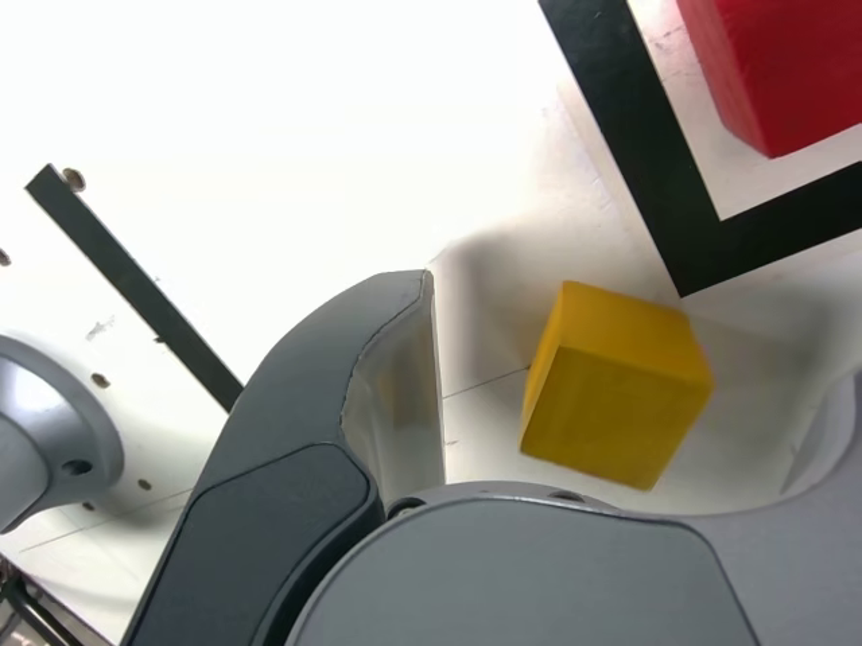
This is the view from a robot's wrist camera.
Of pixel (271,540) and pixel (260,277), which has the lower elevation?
It's pixel (260,277).
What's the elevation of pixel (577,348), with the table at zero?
It's 4.3 centimetres up.
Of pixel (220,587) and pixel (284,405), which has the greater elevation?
It's pixel (220,587).
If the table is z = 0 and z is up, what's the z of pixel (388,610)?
It's 12.9 centimetres up.
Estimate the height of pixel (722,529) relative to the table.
It's 11.4 centimetres up.
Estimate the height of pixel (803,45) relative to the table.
It's 4.0 centimetres up.
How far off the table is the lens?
It's 15.8 centimetres up.
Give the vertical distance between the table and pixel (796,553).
Its height is 11.5 centimetres.
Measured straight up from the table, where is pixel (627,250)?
Its height is 0.0 centimetres.
